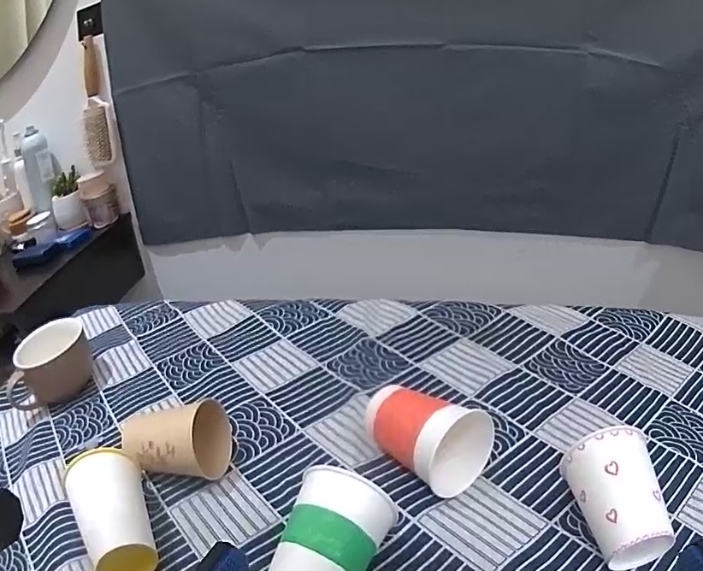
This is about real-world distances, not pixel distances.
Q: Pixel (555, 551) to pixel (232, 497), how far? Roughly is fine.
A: approximately 27 cm
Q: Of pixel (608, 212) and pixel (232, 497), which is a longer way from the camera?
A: pixel (608, 212)
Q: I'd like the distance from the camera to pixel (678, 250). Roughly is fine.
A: approximately 76 cm
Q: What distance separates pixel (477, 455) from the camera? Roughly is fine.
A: approximately 40 cm
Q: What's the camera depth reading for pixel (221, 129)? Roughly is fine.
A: approximately 84 cm
